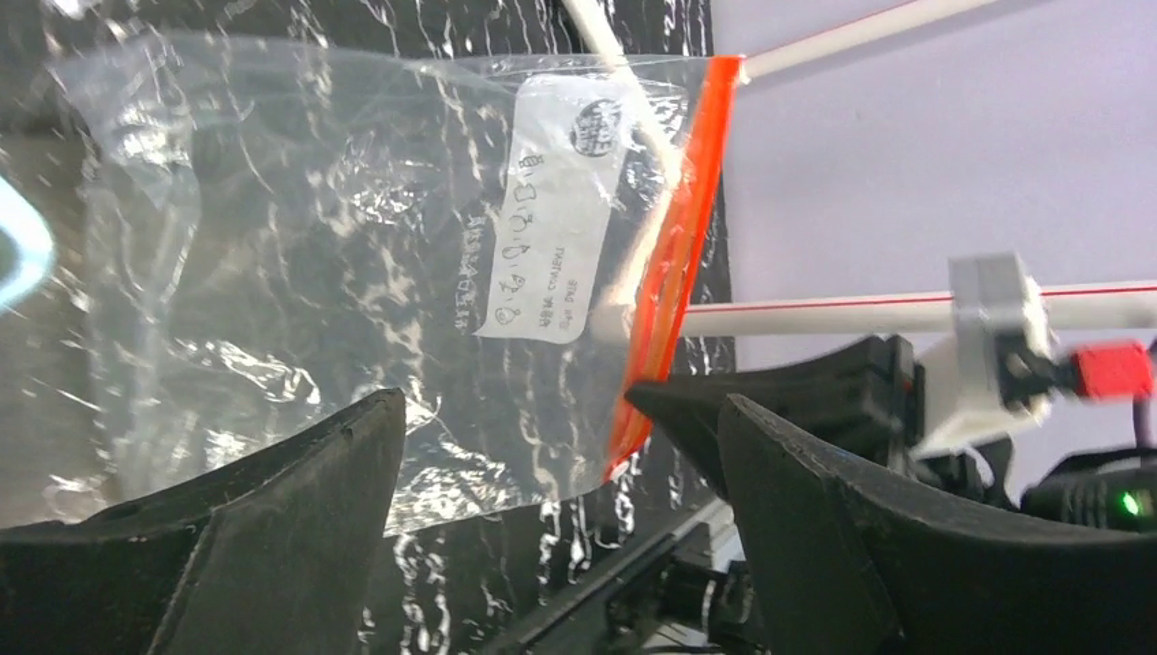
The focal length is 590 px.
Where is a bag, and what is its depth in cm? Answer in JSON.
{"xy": [384, 221], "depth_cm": 37.0}
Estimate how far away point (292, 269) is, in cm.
33.2
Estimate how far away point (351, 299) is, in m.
0.360
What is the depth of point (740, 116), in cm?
77.8
